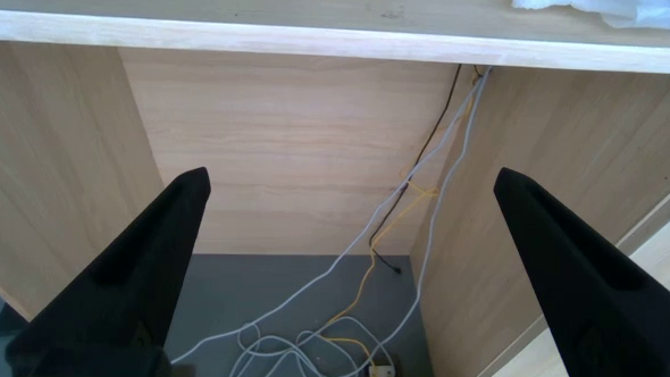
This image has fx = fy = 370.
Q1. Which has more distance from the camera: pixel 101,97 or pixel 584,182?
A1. Probably pixel 101,97.

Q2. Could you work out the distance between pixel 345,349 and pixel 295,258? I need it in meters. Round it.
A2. 0.31 meters or so.

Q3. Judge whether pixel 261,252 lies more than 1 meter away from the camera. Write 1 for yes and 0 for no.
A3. 1

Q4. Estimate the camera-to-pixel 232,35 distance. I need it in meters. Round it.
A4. The depth is 0.26 meters.

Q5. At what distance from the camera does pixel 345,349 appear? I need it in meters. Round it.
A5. It's roughly 1.03 meters from the lens.

